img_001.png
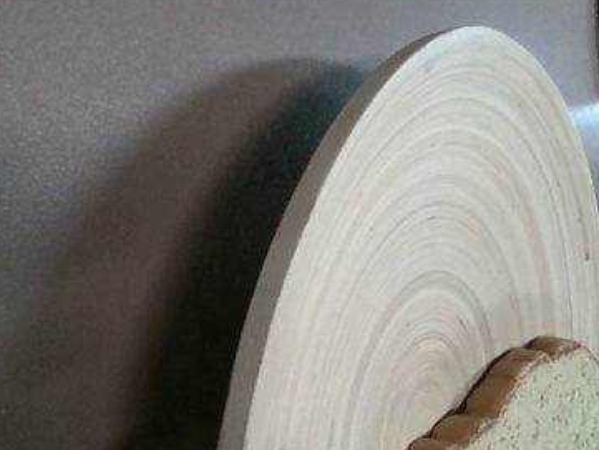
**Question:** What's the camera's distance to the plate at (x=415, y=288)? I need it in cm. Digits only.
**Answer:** 23.5

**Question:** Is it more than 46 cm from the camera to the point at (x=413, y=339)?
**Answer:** no

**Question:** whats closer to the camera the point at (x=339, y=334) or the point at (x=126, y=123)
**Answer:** point at (x=126, y=123)

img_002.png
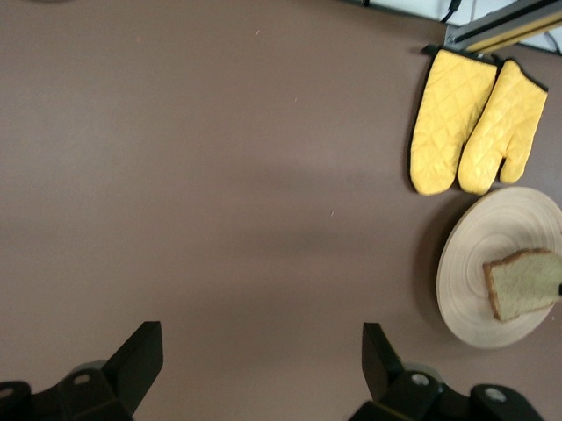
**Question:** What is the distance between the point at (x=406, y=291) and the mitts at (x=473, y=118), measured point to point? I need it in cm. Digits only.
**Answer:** 31.7

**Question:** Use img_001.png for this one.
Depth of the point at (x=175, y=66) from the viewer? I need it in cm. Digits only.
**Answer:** 17.8

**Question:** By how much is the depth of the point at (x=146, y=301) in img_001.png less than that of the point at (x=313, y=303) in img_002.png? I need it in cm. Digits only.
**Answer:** 38.5

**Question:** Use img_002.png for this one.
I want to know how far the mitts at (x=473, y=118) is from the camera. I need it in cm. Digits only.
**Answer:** 56.8

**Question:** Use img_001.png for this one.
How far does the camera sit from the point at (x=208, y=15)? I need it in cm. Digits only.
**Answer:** 18.8

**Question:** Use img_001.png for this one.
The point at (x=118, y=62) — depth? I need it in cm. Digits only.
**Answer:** 16.4

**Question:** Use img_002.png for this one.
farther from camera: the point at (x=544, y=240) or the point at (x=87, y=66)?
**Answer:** point at (x=544, y=240)

